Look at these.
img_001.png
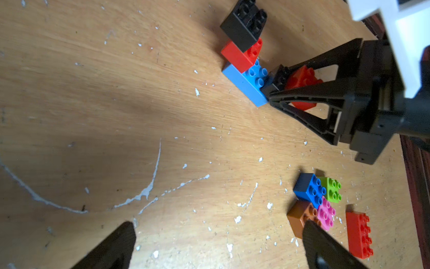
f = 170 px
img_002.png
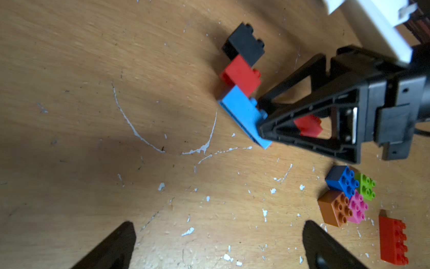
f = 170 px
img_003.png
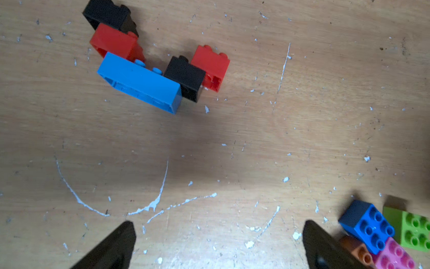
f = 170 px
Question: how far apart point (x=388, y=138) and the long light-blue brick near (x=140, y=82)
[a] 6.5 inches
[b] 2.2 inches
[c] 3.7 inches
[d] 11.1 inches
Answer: [d] 11.1 inches

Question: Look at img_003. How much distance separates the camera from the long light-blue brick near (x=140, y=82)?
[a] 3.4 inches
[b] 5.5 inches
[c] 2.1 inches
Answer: [b] 5.5 inches

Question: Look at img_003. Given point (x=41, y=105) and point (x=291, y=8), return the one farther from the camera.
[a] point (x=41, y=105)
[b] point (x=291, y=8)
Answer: [b] point (x=291, y=8)

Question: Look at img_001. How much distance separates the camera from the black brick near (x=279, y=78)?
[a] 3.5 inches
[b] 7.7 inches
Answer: [b] 7.7 inches

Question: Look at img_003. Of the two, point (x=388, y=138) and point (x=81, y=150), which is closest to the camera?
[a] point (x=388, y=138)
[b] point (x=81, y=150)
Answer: [b] point (x=81, y=150)

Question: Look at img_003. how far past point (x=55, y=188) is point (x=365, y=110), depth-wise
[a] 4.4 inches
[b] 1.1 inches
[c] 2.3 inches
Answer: [c] 2.3 inches

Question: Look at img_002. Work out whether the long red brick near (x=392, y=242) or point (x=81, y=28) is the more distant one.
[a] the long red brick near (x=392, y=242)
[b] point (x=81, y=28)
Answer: [a] the long red brick near (x=392, y=242)

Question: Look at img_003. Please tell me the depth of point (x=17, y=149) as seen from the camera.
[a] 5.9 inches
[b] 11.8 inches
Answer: [a] 5.9 inches

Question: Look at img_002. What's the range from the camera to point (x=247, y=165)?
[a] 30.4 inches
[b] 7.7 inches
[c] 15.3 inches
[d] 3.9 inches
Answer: [b] 7.7 inches

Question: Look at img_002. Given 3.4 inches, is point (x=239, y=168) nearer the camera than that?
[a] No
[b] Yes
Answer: [a] No

